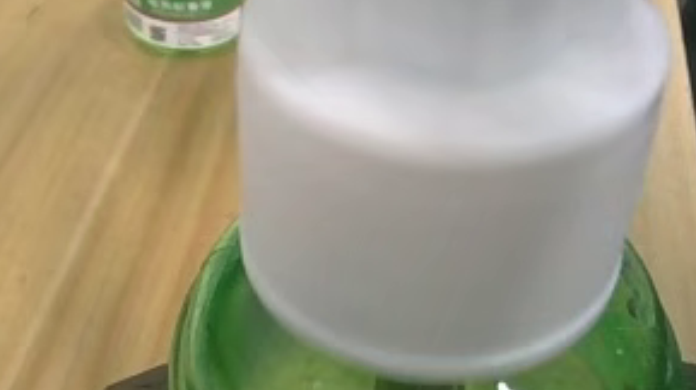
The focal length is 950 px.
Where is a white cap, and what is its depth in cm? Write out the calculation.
Location: (456, 54)
Opposite edges: (242, 55), (665, 55)
Span in pixels = 665 - 242 = 423 px
True span: about 2.6 cm
Distance from the camera = focal length * true span / span in pixels = 950 * 2.6 / 423 = 5.8 cm
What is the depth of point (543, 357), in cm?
6.6
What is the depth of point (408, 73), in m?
0.054
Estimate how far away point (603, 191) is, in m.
0.057
